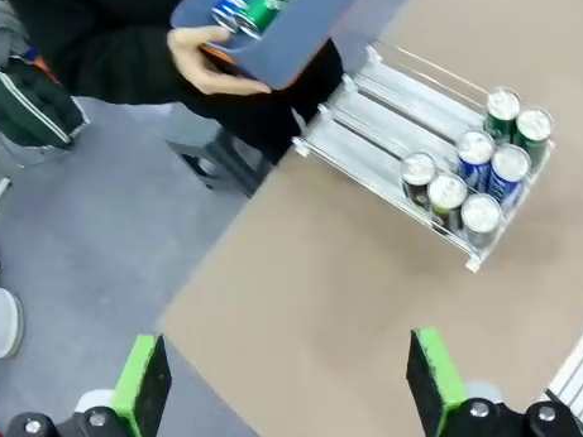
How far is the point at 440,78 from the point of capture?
0.770 metres

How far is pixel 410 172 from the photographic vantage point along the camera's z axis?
0.614 m

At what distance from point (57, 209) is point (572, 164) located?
7.784 feet

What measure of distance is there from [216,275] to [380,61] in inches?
19.82

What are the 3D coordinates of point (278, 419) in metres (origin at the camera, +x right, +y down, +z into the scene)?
(-0.020, 0.331, 0.696)

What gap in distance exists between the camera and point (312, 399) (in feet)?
2.262

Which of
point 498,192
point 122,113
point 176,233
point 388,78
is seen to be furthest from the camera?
point 122,113

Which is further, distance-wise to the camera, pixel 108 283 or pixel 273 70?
pixel 108 283

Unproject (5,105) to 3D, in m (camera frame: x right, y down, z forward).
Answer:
(-1.361, -0.524, 1.819)

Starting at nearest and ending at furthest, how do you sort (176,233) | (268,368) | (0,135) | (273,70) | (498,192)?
(273,70) < (498,192) < (268,368) < (176,233) < (0,135)

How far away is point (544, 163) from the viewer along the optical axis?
2.177 ft

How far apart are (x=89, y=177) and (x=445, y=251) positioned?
2.053 m

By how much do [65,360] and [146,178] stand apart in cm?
98.2

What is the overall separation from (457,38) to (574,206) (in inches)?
15.08

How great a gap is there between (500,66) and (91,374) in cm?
199.3

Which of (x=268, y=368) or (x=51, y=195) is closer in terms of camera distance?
(x=268, y=368)

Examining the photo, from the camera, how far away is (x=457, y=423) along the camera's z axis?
0.093 metres

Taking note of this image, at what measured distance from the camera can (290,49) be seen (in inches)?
22.03

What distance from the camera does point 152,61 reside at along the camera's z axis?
0.607 meters

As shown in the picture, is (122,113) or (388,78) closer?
(388,78)

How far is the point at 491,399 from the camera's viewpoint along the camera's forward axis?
0.100 metres

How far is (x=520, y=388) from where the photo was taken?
1.919 ft

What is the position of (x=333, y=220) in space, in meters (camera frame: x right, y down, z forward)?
(0.070, 0.003, 0.766)
